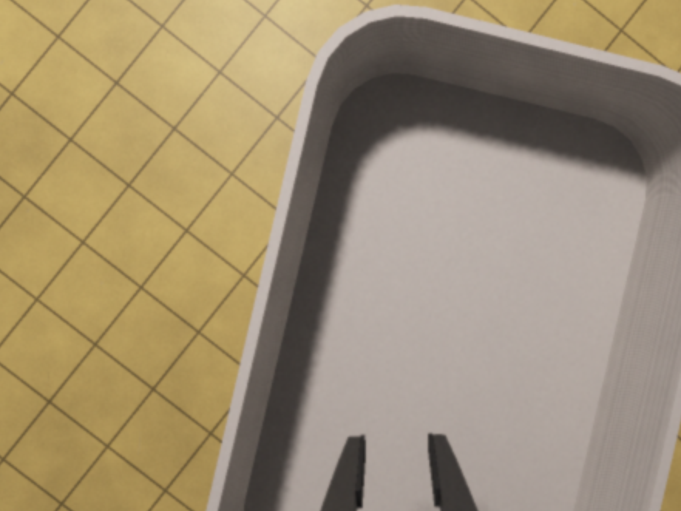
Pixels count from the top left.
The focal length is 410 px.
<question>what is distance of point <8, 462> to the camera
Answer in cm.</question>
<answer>25 cm.</answer>
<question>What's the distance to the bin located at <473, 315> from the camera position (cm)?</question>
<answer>22 cm.</answer>
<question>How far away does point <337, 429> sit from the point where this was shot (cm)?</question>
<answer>23 cm.</answer>
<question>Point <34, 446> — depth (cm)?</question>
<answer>25 cm.</answer>
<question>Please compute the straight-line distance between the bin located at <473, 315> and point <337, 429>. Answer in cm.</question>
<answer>10 cm.</answer>
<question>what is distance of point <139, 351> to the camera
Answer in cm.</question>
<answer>25 cm.</answer>
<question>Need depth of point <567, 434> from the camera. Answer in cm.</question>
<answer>22 cm.</answer>
